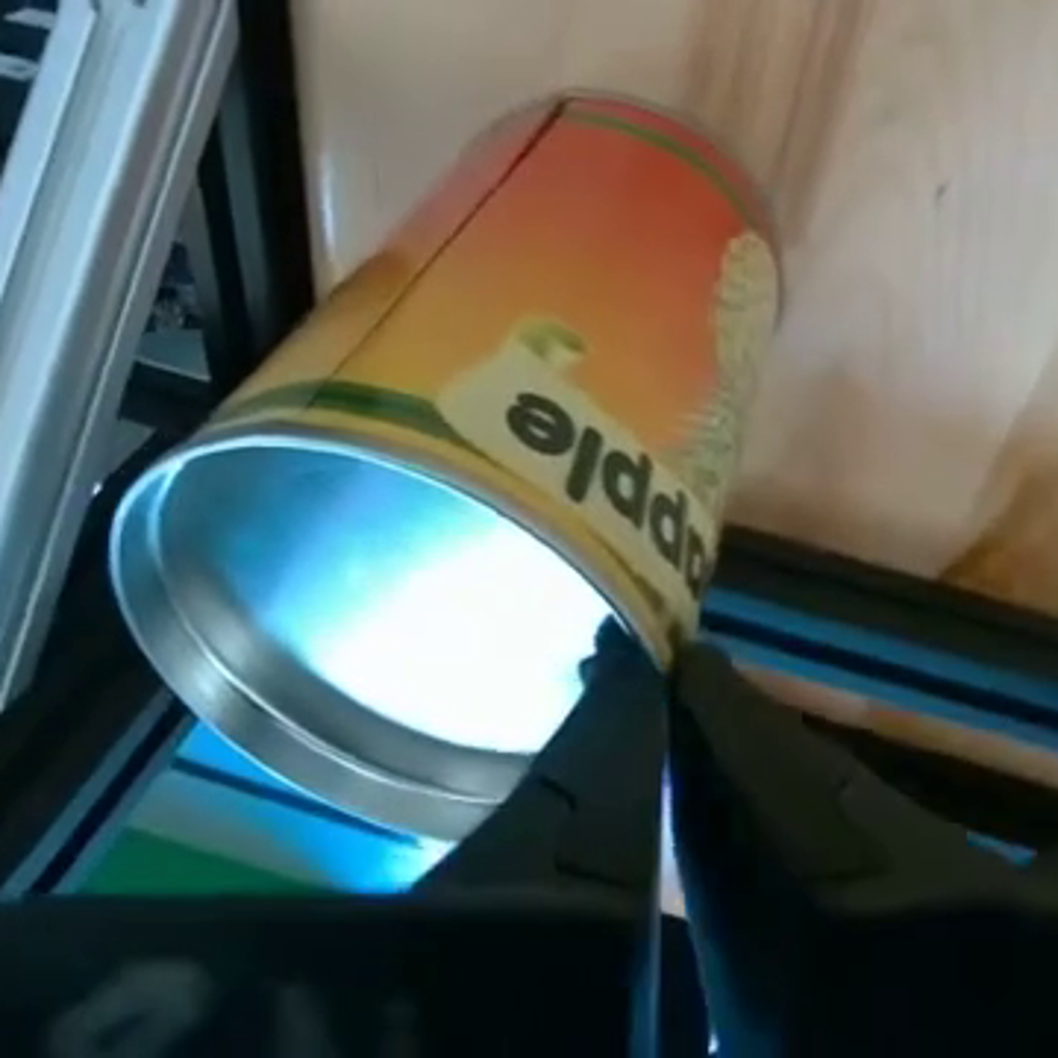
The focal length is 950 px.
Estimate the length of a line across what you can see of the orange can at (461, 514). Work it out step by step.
Actual size: about 11.1 cm
Opposite edges: (236, 742), (766, 207)
Size in pixels = sqrt((766 - 236)^2 + (742 - 207)^2) = 753 px
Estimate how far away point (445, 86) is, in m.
0.15
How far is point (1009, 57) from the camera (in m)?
0.13
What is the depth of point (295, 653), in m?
0.13
